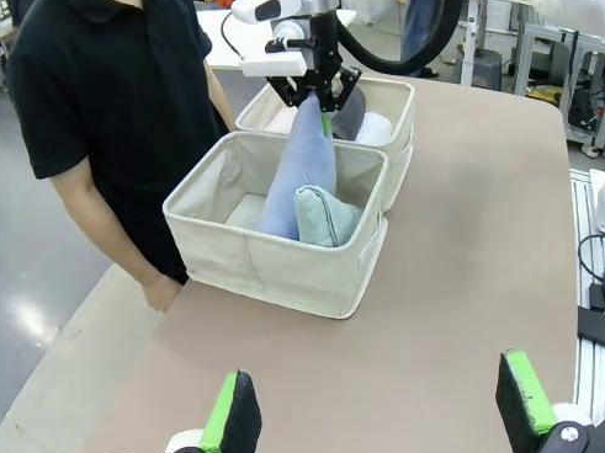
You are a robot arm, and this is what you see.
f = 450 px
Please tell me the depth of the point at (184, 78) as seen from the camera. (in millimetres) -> 680 millimetres
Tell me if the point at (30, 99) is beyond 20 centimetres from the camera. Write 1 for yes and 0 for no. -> 1
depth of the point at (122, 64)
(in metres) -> 0.571 metres
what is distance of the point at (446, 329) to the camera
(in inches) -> 24.6 inches
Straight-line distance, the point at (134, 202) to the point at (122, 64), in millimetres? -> 242 millimetres
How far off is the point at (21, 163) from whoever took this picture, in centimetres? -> 245.6 centimetres
